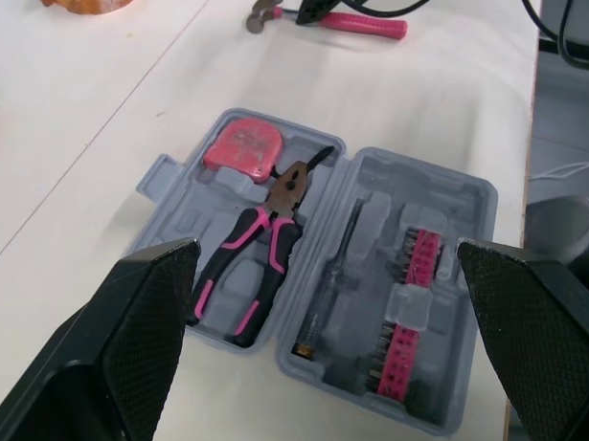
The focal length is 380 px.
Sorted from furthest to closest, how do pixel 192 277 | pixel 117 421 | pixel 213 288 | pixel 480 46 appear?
pixel 480 46 > pixel 213 288 > pixel 192 277 > pixel 117 421

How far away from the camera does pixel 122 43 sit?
0.433m

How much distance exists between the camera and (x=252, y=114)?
0.348 meters

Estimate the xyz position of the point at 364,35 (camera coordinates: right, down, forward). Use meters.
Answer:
(0.081, -0.214, 0.433)

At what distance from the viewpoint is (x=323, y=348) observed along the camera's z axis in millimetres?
257

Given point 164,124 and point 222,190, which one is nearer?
point 222,190

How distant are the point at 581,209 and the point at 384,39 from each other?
0.278 metres

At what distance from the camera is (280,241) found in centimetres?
28.6

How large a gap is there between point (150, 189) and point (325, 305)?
16.4 centimetres

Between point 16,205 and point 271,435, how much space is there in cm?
28.5

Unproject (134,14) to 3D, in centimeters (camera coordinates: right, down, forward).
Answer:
(-19.7, -25.3, 45.9)

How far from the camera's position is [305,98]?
0.384 m

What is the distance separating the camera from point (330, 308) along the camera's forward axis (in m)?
0.270

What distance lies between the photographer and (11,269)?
0.295m

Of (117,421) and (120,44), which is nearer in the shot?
(117,421)

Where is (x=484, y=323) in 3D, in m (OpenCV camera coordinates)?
(0.046, 0.025, 0.089)

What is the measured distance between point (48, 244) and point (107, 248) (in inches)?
2.01

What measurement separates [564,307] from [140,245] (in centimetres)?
27.6

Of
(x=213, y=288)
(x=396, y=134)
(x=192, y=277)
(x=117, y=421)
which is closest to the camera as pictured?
(x=117, y=421)

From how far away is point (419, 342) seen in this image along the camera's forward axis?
25.8 cm

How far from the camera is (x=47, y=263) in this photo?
29.6 centimetres

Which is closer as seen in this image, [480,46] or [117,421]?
[117,421]

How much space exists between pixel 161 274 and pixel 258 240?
220 millimetres
